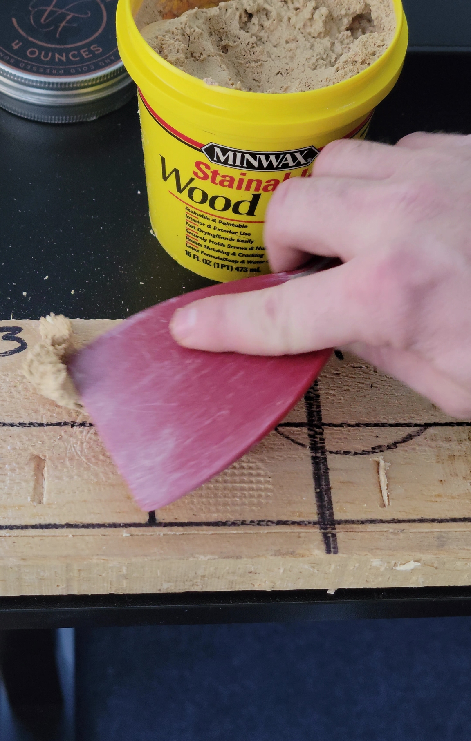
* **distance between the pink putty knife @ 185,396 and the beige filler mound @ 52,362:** 4.9 cm
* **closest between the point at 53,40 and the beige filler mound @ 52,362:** the beige filler mound @ 52,362
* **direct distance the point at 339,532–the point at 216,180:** 13.7 cm
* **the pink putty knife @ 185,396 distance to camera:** 35.7 cm
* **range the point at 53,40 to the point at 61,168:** 6.9 cm
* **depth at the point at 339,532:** 36.1 cm
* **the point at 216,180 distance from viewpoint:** 37.2 cm
